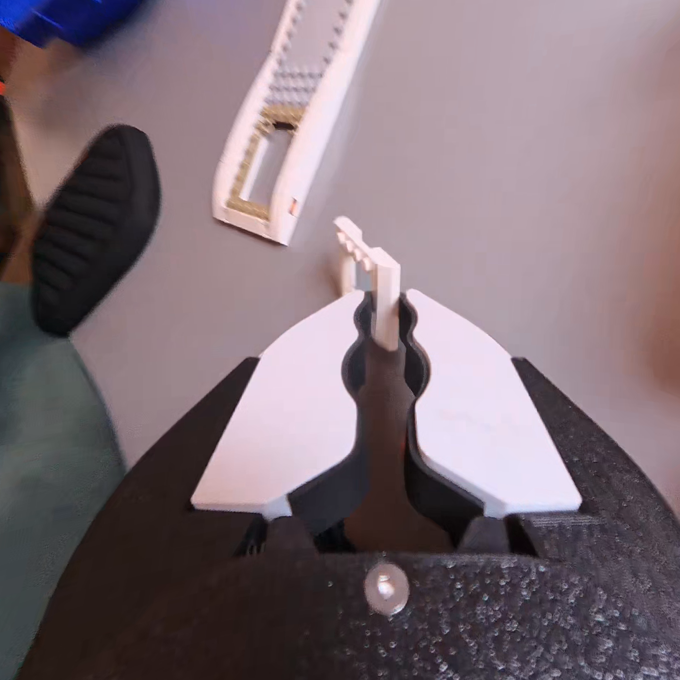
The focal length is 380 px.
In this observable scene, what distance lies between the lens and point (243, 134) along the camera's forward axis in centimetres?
22.9

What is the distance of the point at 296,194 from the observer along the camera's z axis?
201 millimetres

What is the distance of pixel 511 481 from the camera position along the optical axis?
6.5 cm

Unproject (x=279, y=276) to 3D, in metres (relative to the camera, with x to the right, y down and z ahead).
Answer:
(-0.030, -0.036, 0.212)

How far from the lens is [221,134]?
262mm

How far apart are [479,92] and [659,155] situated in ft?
0.24

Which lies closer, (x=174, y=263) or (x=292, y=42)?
(x=292, y=42)

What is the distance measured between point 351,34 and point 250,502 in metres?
0.22

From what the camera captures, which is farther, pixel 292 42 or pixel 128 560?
pixel 292 42

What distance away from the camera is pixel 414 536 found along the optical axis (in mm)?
151

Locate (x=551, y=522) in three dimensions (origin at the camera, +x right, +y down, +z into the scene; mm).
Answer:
(34, 29, 59)

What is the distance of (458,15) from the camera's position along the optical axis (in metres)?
0.16

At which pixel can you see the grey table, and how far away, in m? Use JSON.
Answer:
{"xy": [548, 158], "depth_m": 0.129}

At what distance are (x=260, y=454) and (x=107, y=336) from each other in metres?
0.30

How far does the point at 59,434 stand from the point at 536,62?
1.130 ft

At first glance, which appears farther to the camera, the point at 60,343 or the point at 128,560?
the point at 60,343

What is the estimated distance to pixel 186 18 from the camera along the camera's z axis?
309 millimetres

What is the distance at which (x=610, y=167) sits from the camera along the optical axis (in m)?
0.12
